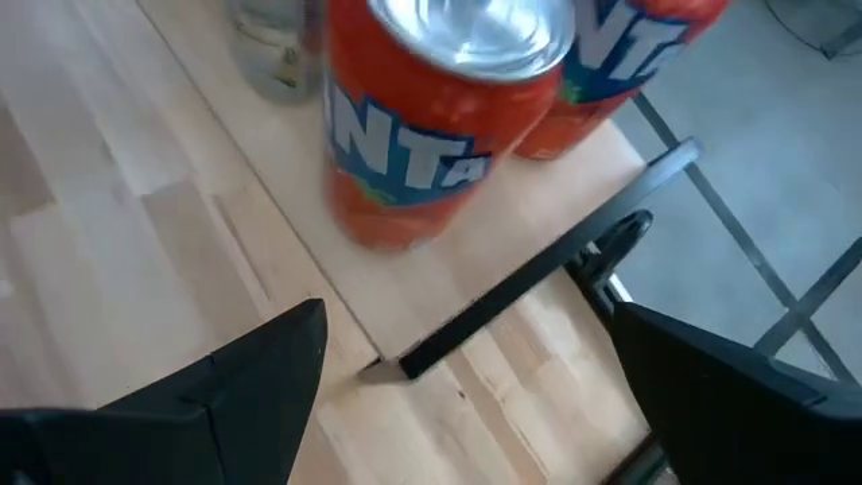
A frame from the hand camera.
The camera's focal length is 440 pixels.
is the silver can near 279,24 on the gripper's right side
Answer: no
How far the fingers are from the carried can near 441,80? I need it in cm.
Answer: about 5.8 cm
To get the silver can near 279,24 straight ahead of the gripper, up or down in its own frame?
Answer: up
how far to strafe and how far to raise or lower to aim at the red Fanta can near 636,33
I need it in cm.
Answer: 5.9 cm to the right, 7.1 cm up
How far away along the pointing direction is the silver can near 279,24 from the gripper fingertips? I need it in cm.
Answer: about 9.1 cm
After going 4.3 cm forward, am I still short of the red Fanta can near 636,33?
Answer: yes
